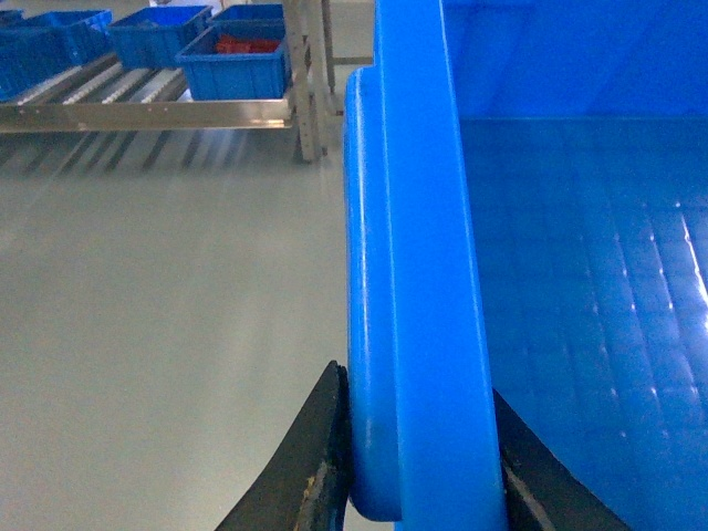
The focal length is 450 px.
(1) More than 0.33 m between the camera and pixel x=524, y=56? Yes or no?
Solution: no
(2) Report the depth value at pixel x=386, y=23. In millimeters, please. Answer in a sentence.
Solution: The estimated depth of pixel x=386, y=23 from the camera is 99 mm.
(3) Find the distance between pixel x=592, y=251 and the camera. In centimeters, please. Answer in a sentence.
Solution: The estimated depth of pixel x=592, y=251 from the camera is 25.5 cm.
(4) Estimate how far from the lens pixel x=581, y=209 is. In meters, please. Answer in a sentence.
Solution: The distance from the camera to pixel x=581, y=209 is 0.265 m.
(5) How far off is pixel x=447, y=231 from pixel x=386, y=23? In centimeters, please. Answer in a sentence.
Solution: Between pixel x=386, y=23 and pixel x=447, y=231, the distance is 5.5 cm.
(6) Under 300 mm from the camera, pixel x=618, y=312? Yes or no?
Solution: yes
